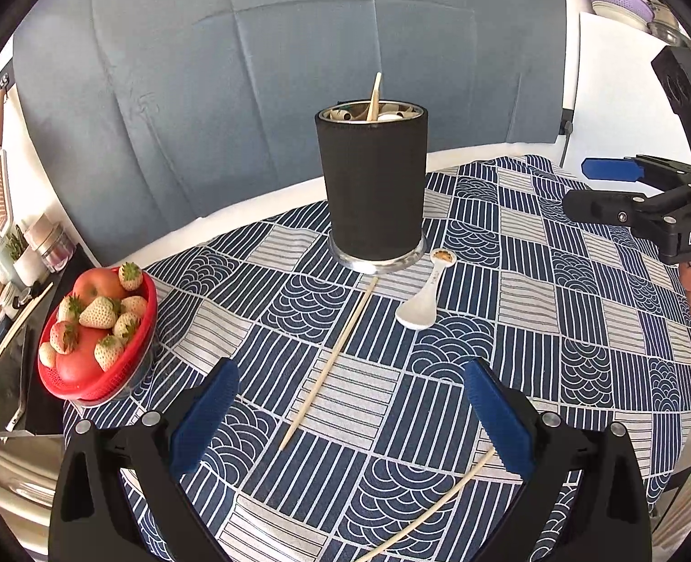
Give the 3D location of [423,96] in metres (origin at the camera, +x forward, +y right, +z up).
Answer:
(0.400, 0.135, 0.324)

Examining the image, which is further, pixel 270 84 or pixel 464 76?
pixel 464 76

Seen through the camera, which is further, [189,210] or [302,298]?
[189,210]

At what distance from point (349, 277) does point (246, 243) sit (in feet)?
0.521

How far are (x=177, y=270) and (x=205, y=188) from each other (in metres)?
0.141

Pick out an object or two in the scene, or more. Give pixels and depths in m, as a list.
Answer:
- tabletop (578, 303): 0.237 m
- black holder (372, 185): 0.234 m
- white spoon (421, 299): 0.262 m

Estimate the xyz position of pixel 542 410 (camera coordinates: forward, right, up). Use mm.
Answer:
(174, 165, -109)

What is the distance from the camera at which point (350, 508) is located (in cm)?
14.9

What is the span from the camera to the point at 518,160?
47.2 centimetres

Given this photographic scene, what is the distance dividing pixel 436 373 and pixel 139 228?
485 millimetres

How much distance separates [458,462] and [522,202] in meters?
0.394

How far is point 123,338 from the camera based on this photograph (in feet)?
0.618

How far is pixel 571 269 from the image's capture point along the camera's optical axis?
0.272m

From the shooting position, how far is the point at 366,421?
0.640 ft

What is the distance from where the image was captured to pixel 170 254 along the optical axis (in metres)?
0.389

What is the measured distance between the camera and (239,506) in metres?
0.150

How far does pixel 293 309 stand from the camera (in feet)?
0.909

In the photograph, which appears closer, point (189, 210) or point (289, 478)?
point (289, 478)
